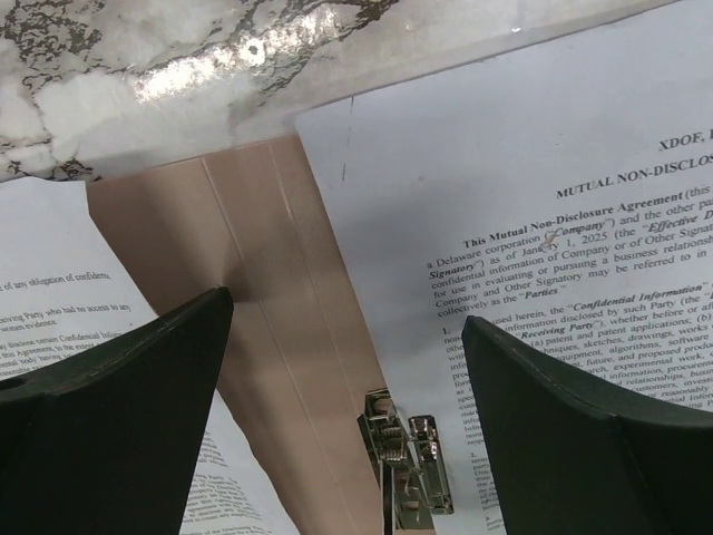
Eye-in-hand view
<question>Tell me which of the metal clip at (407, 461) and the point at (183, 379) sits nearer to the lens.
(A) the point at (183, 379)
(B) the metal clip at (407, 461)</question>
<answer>(A)</answer>
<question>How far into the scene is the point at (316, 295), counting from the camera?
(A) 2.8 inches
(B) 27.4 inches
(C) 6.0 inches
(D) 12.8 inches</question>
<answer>(C)</answer>
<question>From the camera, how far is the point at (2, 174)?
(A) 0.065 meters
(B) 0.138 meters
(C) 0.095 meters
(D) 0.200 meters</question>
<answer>(B)</answer>
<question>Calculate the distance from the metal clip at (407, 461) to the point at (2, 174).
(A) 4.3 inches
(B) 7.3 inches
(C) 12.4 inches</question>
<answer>(B)</answer>
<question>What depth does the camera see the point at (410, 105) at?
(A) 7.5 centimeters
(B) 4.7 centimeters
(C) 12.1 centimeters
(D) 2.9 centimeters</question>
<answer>(C)</answer>
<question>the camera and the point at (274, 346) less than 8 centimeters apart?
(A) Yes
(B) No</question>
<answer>(B)</answer>
